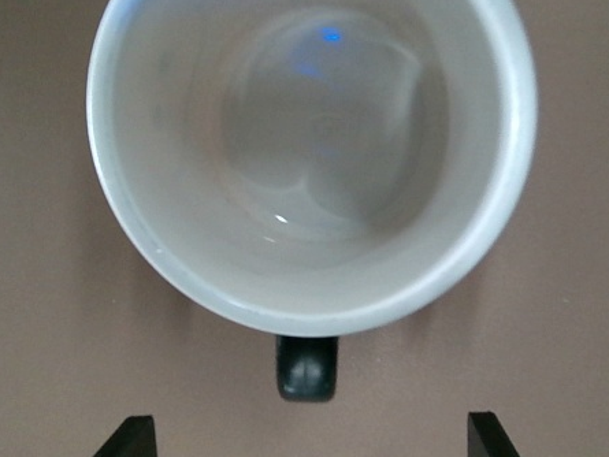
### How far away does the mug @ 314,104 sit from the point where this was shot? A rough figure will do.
8 inches

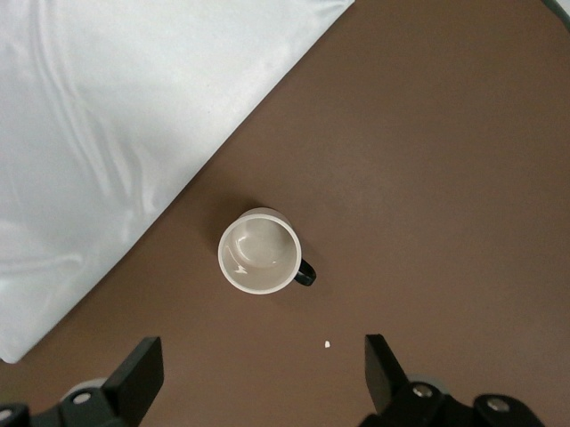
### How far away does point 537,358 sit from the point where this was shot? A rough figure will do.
20 inches

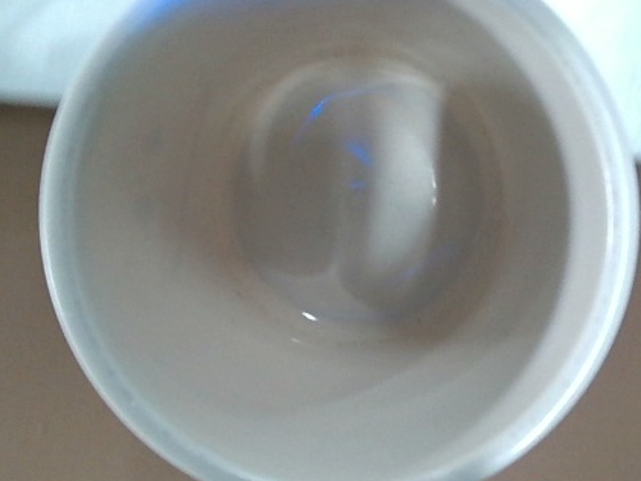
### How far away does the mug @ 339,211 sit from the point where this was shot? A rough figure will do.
7 inches

